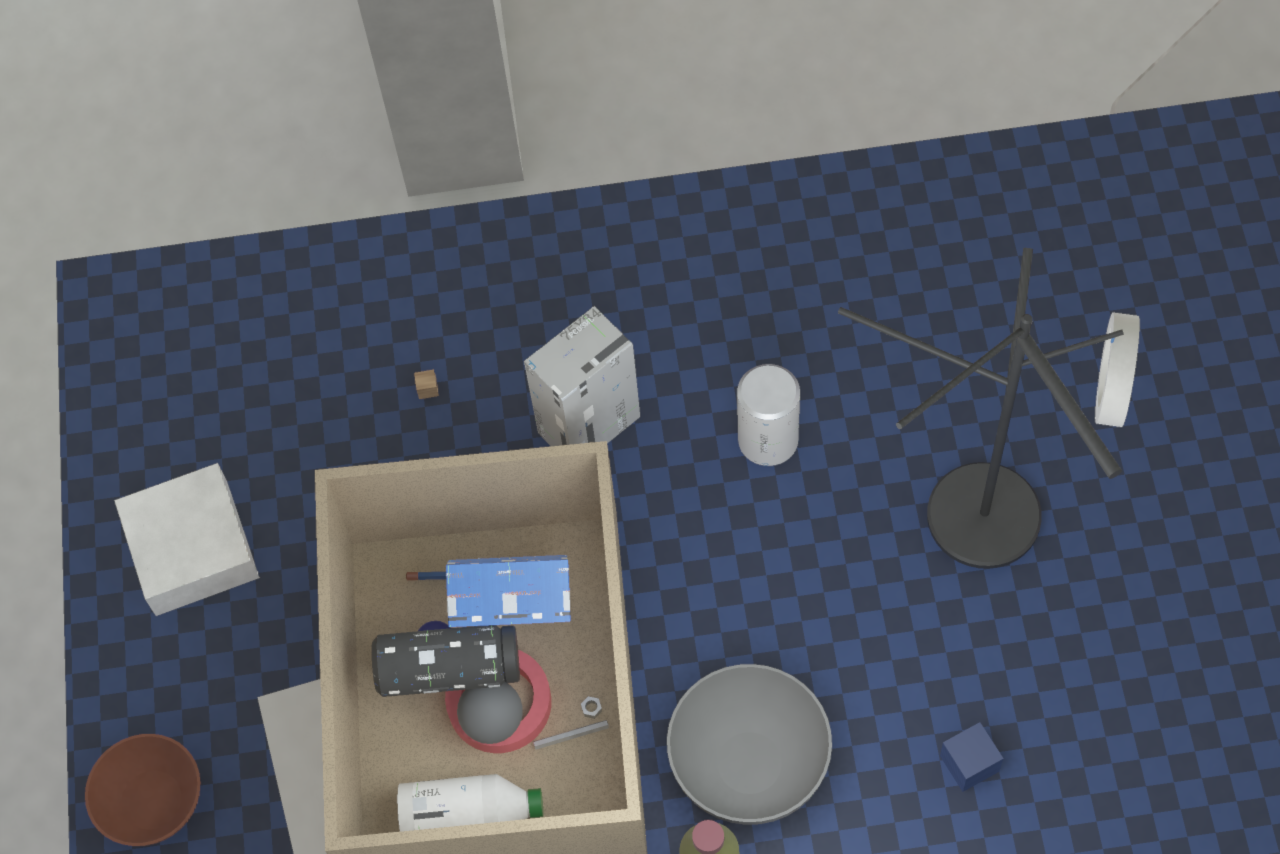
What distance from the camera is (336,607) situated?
230.6 centimetres

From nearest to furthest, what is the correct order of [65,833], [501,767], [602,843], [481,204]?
[602,843], [501,767], [481,204], [65,833]

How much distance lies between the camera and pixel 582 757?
7.734ft

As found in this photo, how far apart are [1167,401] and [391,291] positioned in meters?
0.882

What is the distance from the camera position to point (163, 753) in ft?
7.757

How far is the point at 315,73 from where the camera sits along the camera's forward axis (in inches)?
153.46

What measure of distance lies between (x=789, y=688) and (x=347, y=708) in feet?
1.477

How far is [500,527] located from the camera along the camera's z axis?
8.109 ft

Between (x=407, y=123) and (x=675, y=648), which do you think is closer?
(x=675, y=648)

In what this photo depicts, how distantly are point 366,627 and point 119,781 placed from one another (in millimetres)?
300

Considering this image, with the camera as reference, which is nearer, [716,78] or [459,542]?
[459,542]

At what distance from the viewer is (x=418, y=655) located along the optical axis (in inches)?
89.26

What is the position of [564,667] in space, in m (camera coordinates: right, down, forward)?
(-0.080, 0.253, 2.402)

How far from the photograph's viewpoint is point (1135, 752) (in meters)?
2.336

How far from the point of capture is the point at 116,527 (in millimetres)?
2502

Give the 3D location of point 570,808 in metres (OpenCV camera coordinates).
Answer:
(-0.071, 0.391, 2.334)

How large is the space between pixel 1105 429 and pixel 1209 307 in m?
0.198

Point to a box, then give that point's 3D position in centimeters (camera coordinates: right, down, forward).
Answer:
(584, 383), at (-5.8, -4.5, 236.3)
